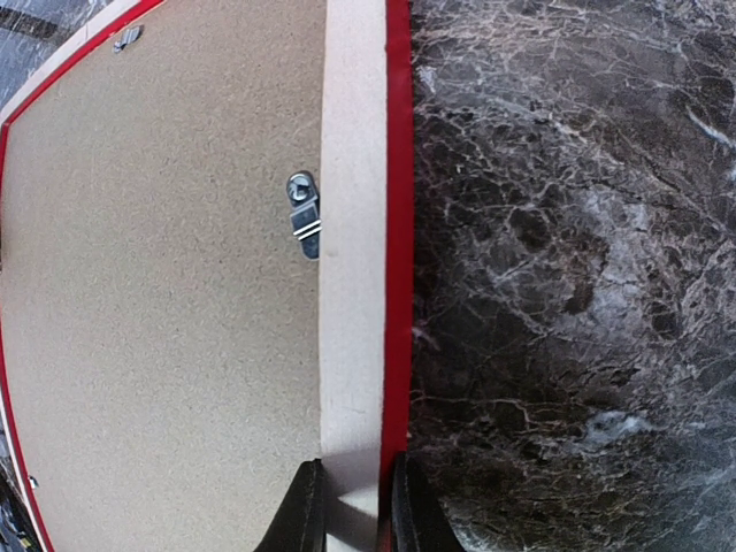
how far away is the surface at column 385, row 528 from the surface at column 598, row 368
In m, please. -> 0.065 m
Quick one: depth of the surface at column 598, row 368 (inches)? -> 3.1 in
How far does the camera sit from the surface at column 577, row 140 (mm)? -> 80 mm
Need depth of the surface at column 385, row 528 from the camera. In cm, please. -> 8.5 cm
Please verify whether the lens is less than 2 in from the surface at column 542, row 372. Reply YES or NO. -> NO
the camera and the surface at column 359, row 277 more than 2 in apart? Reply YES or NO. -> YES
